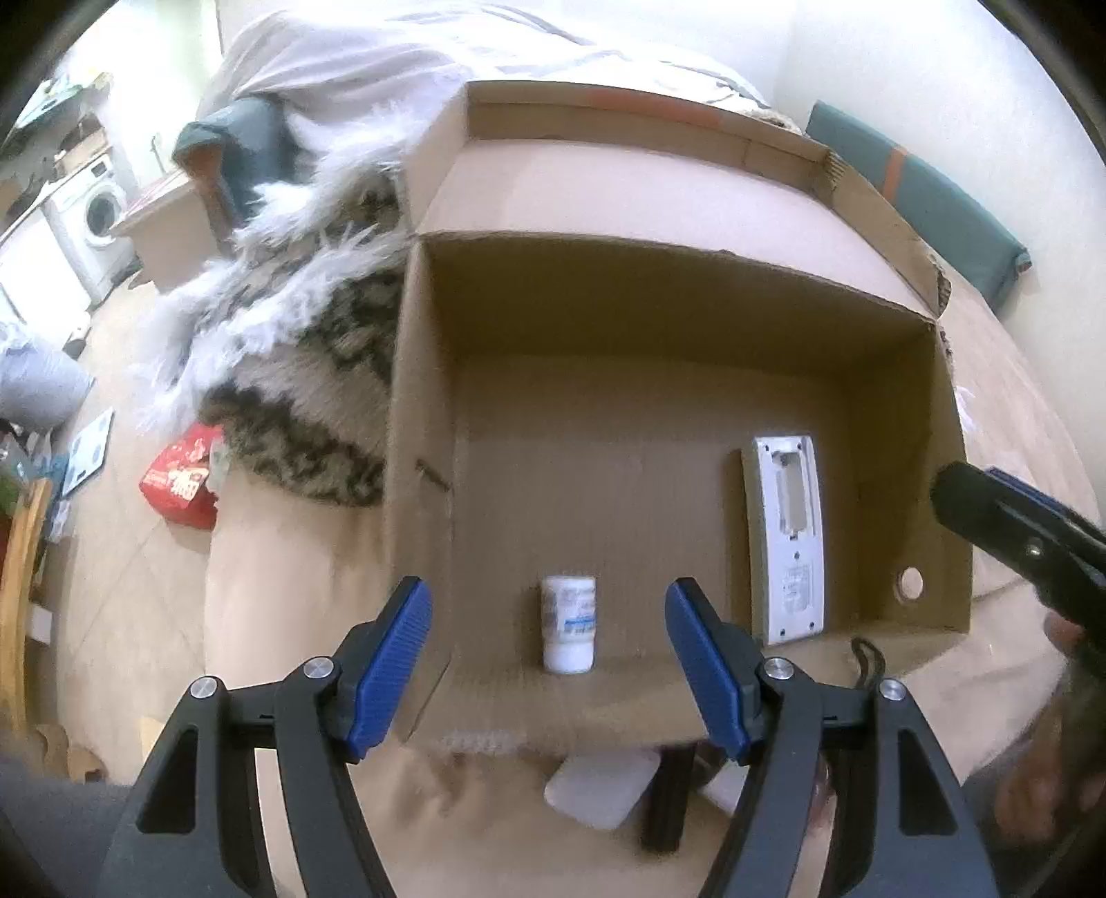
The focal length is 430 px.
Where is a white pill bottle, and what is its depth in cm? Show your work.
Pixel: (566, 597)
Endpoints: (542, 624), (595, 624)
Size in pixels = 595 - 542 = 53 px
Actual size ≈ 2.5 cm
Depth = focal length × actual size / size in pixels = 430 × 2.5 / 53 = 20.3 cm
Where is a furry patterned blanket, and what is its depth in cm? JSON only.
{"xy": [274, 347], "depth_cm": 19.4}
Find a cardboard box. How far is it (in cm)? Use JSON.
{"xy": [639, 285], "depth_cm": 17.1}
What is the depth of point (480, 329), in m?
0.209
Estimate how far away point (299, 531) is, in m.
0.227
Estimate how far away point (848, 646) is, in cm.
17.5
